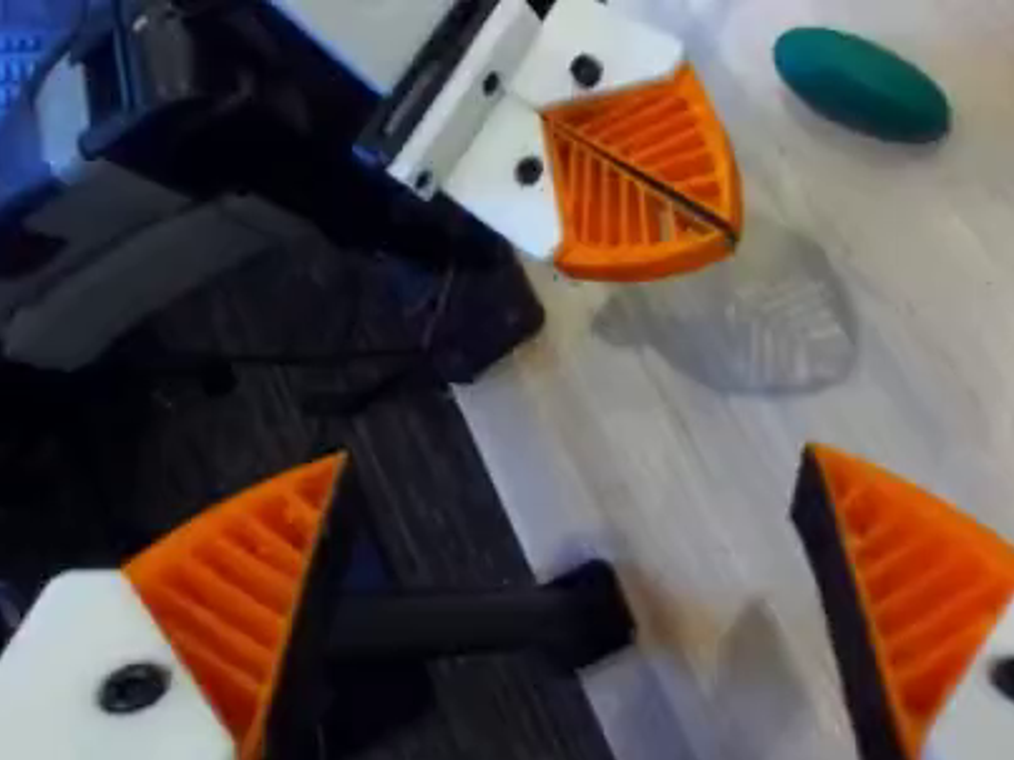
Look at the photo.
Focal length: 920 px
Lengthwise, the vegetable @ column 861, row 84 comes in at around 9.3cm.
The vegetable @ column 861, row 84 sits 41.8cm from the camera.
